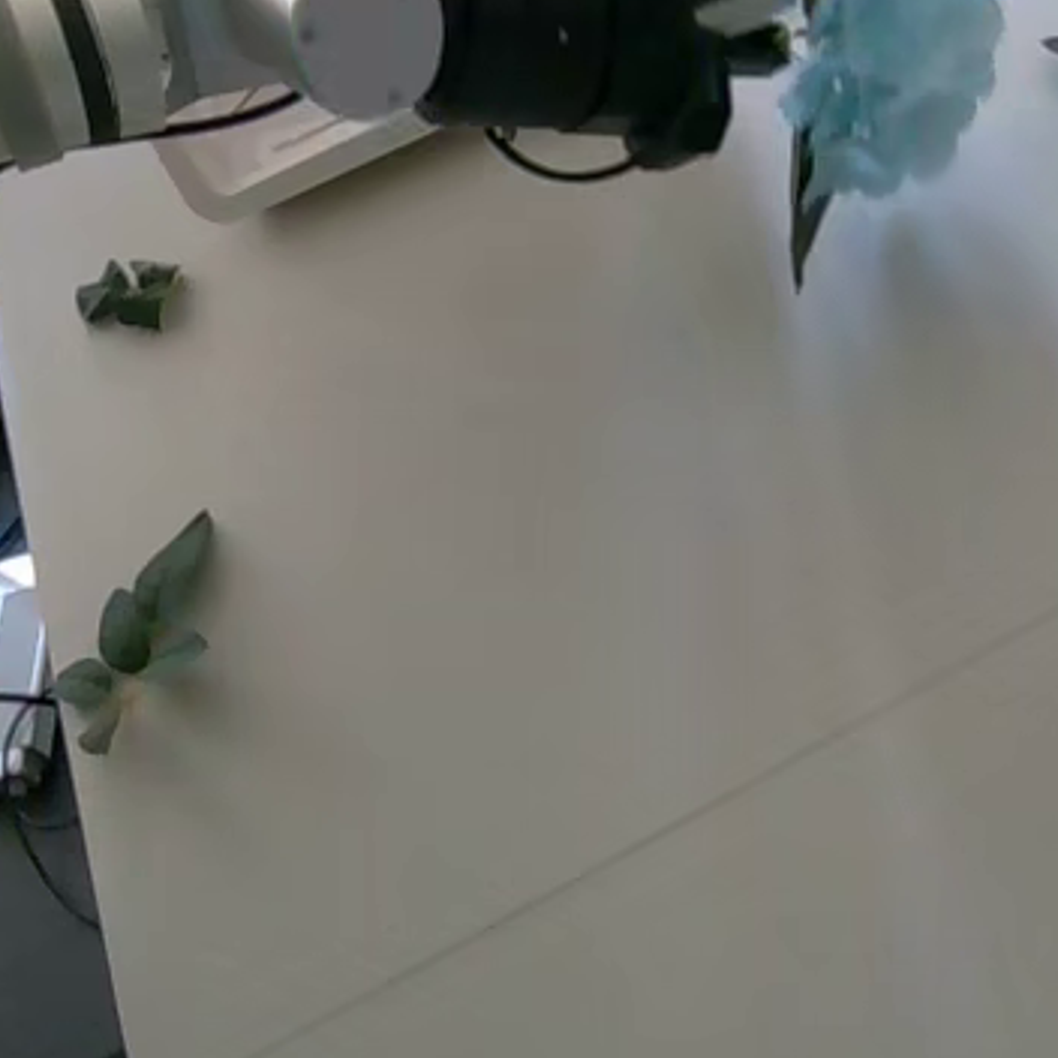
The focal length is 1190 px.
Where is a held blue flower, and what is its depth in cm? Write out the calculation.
Position in the image: (897, 13)
Edges: (811, 10), (1002, 33)
Span in the image = sqrt((1002 - 811)**2 + (33 - 10)**2) = 192 px
Real span ~ 8.9 cm
Distance = focal length * real span / span in the image = 1190 * 8.9 / 192 = 55.2 cm
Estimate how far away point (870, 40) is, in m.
0.517
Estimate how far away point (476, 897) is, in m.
0.493
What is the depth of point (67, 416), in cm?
74.3
